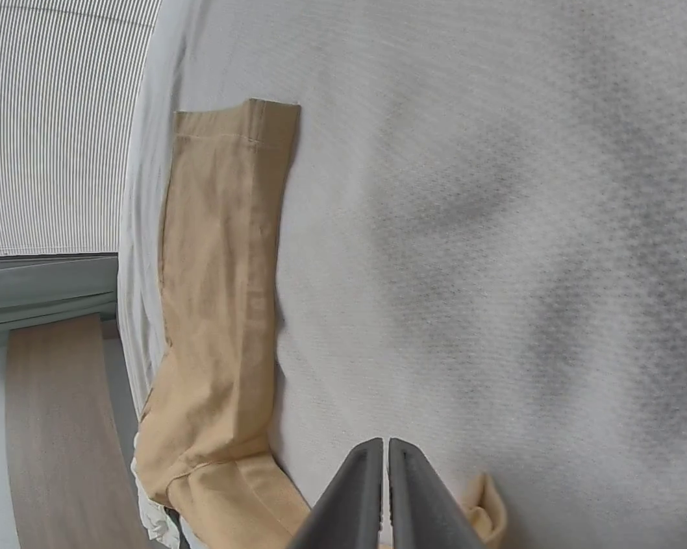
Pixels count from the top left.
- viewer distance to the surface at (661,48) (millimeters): 38
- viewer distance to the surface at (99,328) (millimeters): 1175
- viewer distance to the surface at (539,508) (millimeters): 66
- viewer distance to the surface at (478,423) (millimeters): 81
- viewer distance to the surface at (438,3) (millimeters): 77
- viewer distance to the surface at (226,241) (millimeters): 184
